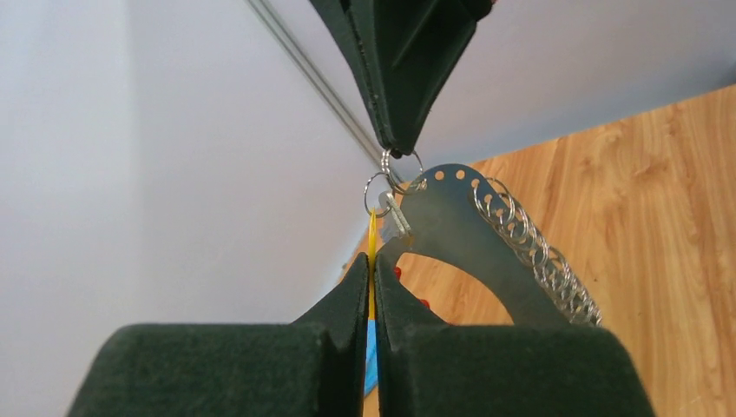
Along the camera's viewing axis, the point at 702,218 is 44.0 cm out.
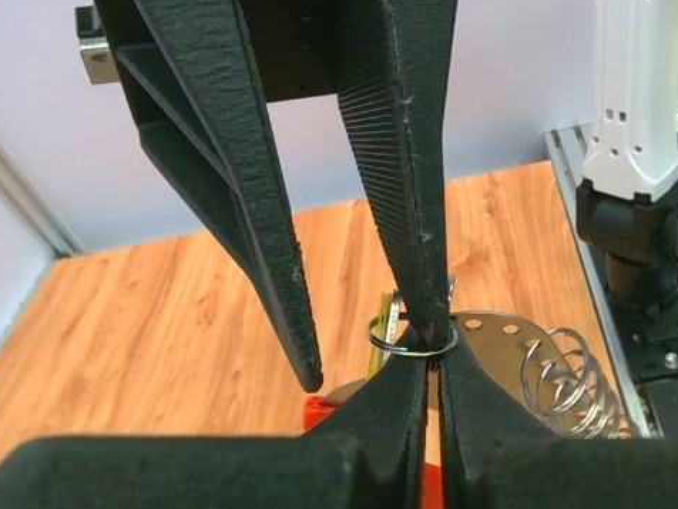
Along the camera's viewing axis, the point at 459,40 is 72.7 cm out.
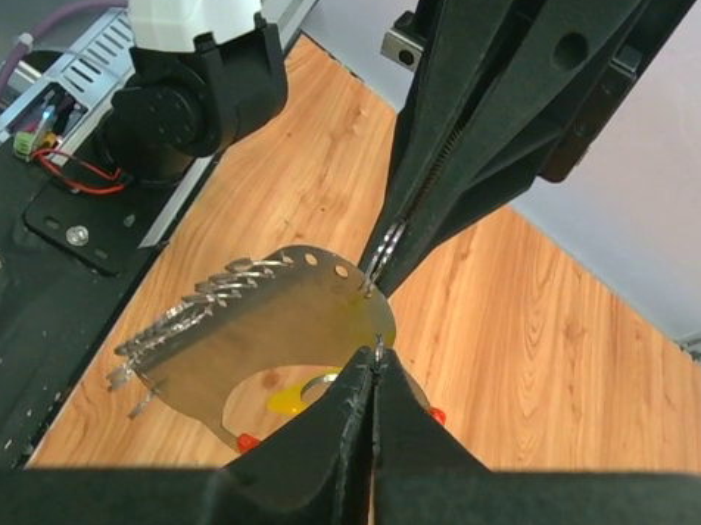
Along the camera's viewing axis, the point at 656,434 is 73.3 cm out.
